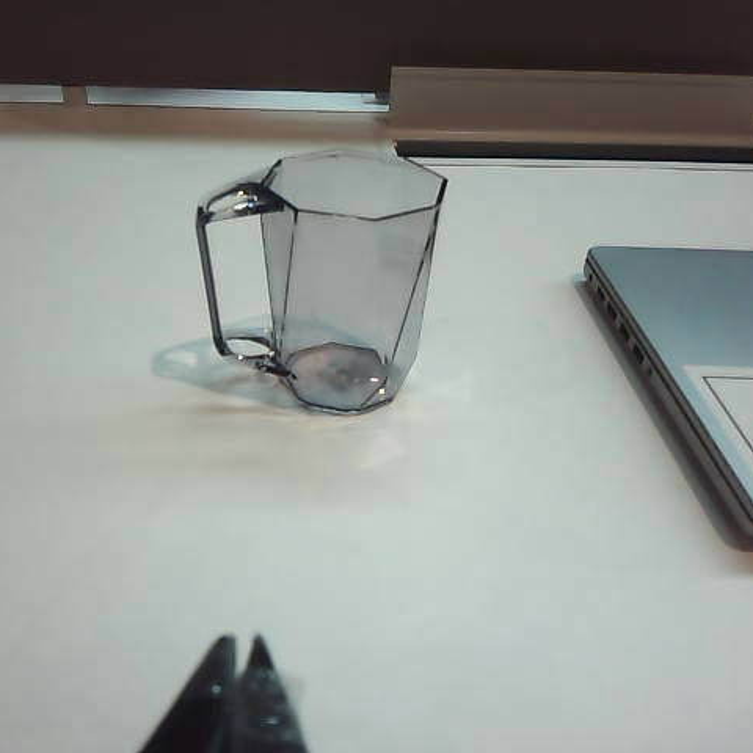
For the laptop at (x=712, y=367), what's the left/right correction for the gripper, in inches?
right by 7.8 inches

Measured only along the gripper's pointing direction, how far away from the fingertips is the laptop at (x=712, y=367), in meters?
roughly 0.238 meters

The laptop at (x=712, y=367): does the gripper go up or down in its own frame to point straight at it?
down

